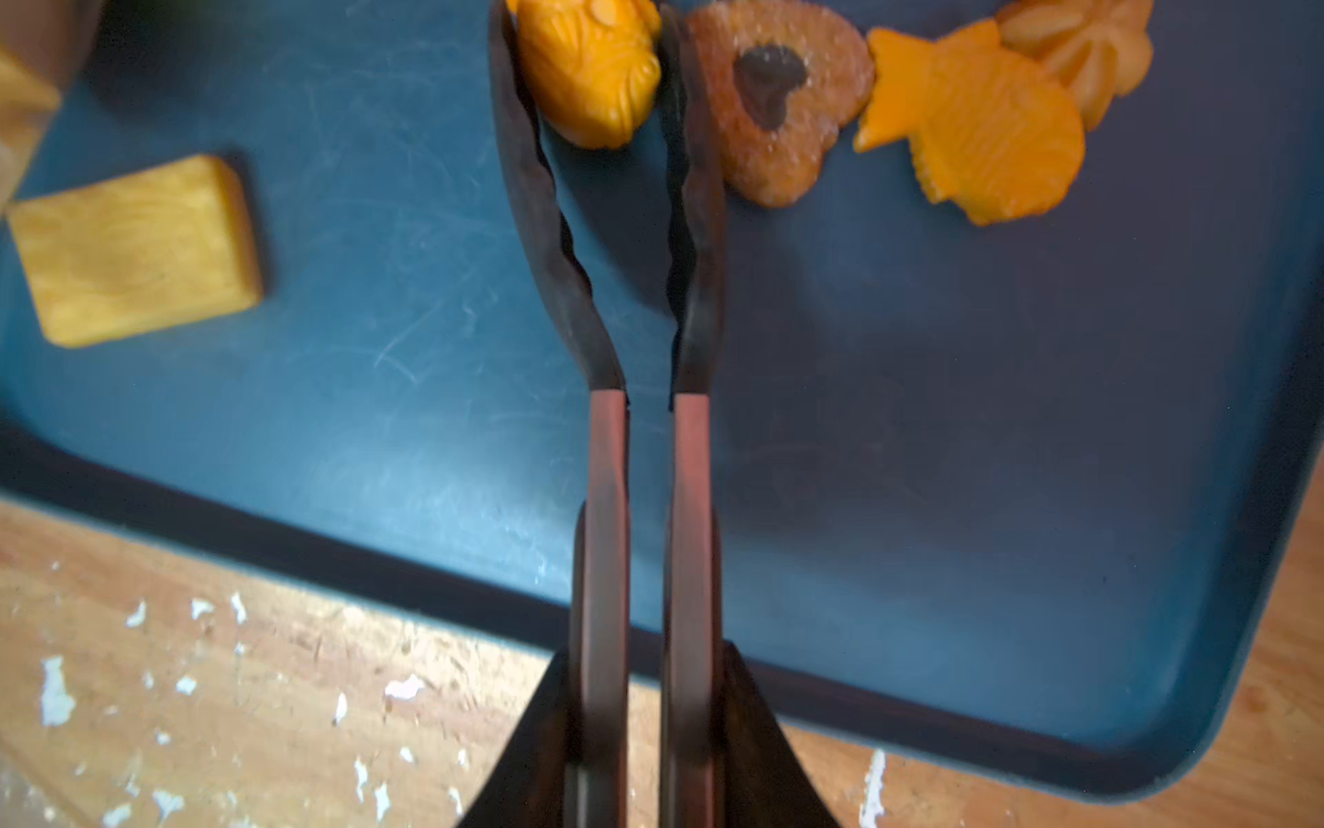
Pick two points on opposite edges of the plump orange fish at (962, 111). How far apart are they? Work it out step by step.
True size ≈ 6.2 cm
Edge pixels: (870, 48), (1069, 185)
Size in the image = √((1069 − 870)² + (185 − 48)²) = 242 px
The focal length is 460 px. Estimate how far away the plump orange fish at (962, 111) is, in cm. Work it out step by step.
Depth = focal length × true size ÷ size in the image = 460 × 6.2 ÷ 242 = 11.8 cm
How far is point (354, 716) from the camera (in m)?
0.143
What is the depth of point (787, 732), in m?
0.151
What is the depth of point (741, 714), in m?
0.073
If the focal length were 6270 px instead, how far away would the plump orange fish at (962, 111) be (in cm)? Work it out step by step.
Depth = focal length × true size ÷ size in the image = 6270 × 6.2 ÷ 242 = 160.6 cm
